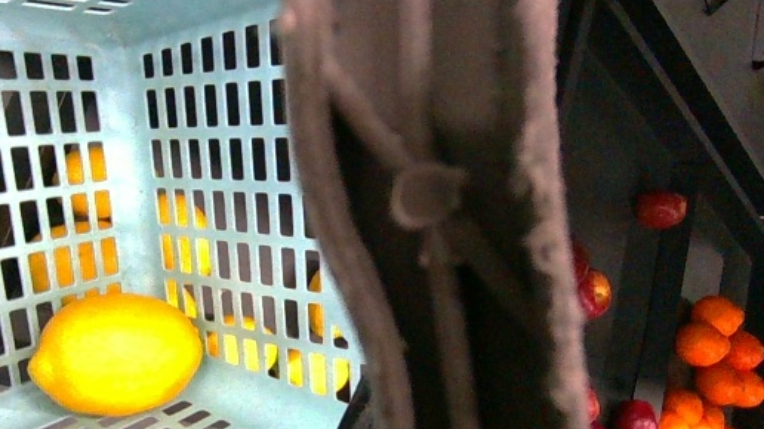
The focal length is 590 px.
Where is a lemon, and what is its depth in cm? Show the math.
Position in the image: (116, 354)
Endpoints: (38, 341), (197, 369)
Size in the image = √((197 − 38)² + (369 − 341)²) = 161 px
Actual size ≈ 8.0 cm
Distance from the camera = focal length × actual size / size in the image = 590 × 8.0 / 161 = 29.3 cm
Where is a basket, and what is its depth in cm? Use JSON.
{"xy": [165, 22], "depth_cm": 29.2}
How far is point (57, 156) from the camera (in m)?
0.294
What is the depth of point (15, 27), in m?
0.273
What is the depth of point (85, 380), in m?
0.286
